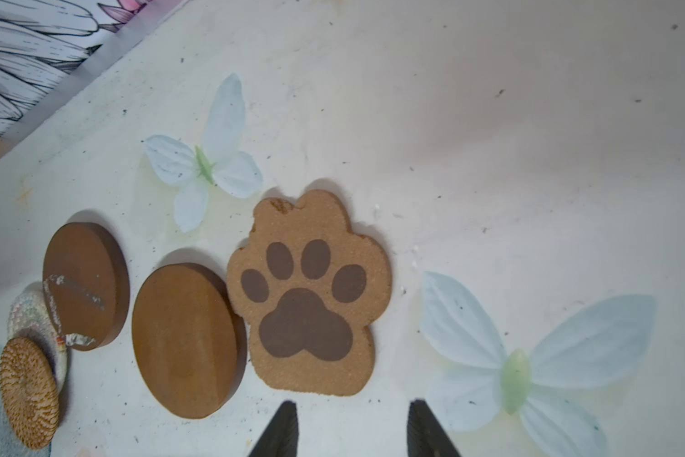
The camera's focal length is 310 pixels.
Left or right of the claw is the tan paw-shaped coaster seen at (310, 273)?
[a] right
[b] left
b
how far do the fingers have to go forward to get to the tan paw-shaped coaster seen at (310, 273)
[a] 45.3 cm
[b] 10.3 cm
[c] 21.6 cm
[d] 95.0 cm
b
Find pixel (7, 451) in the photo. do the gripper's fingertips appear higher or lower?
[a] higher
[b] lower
a
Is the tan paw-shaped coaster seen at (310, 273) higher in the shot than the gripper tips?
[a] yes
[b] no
a
